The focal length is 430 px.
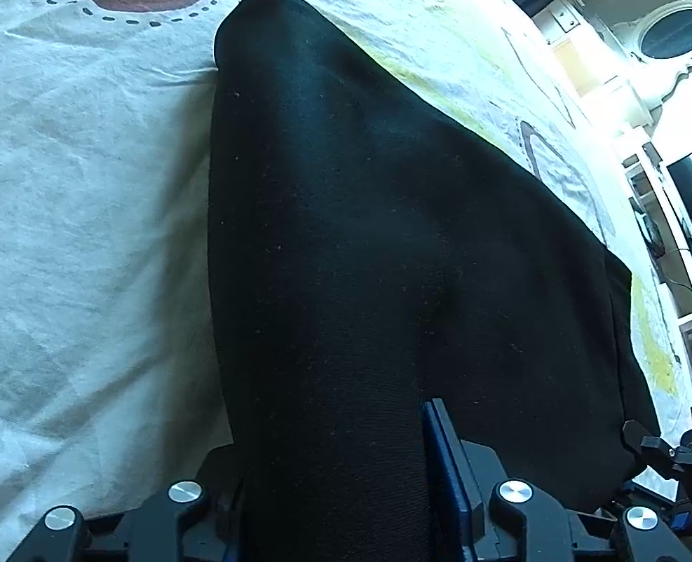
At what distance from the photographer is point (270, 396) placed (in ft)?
0.306

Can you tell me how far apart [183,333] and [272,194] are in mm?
52

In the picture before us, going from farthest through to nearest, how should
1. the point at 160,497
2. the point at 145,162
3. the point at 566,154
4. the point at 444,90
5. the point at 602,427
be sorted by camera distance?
the point at 566,154 → the point at 444,90 → the point at 602,427 → the point at 145,162 → the point at 160,497

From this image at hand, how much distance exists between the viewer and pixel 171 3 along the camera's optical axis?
0.186m

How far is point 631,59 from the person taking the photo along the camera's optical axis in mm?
2147

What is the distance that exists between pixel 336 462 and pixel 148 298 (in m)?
0.078

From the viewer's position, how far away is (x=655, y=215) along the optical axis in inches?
69.77

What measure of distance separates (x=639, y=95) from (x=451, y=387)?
2.803 m

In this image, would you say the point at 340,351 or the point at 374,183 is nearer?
the point at 340,351

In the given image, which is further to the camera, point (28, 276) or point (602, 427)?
point (602, 427)

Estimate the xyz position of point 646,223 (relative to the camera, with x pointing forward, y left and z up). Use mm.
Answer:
(1712, -1452, 299)

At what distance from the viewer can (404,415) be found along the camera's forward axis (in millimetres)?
108

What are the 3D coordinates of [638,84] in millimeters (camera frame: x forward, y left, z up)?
(2058, -1829, 1270)

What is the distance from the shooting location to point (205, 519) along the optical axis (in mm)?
73

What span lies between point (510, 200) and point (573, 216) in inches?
3.06

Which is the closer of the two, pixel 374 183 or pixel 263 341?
pixel 263 341

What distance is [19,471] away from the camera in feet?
0.262

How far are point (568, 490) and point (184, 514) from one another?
6.40 inches

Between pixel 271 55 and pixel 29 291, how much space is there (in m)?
0.120

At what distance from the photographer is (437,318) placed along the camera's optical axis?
14.3cm

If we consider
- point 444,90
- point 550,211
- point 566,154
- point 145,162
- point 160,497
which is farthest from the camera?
point 566,154

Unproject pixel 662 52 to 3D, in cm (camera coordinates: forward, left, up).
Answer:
(204.4, -213.6, 159.6)

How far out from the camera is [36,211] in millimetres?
110
